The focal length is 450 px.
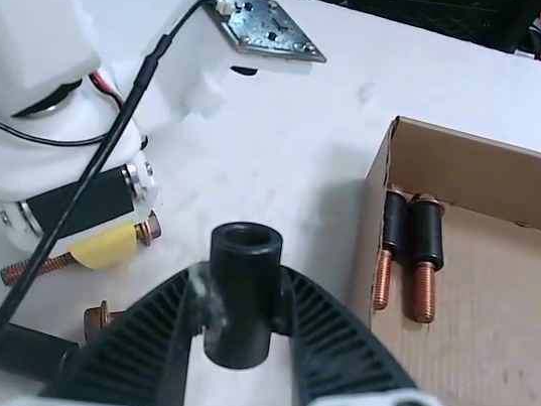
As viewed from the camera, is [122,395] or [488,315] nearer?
[122,395]

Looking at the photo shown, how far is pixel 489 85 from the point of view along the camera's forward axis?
15.01 inches

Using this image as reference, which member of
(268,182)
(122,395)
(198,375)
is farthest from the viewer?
(268,182)

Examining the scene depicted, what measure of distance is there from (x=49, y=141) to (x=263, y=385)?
13.5cm

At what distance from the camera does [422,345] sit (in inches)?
8.88

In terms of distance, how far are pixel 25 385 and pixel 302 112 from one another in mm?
234

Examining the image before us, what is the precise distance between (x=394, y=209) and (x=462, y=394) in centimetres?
9.8

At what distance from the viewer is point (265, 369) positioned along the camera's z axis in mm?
209

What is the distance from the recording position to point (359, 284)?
8.54 inches

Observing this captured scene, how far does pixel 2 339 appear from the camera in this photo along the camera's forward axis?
7.20 inches

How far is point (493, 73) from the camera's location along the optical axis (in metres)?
0.40

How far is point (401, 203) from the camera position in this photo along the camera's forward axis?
10.29 inches

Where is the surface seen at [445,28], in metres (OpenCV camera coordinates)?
(0.268, -0.267, 0.706)

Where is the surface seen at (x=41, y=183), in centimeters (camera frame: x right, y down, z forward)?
(-8.0, -0.7, 15.7)

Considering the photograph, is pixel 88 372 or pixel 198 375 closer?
pixel 88 372

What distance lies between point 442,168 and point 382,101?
4.12 inches

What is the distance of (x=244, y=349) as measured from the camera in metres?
0.12
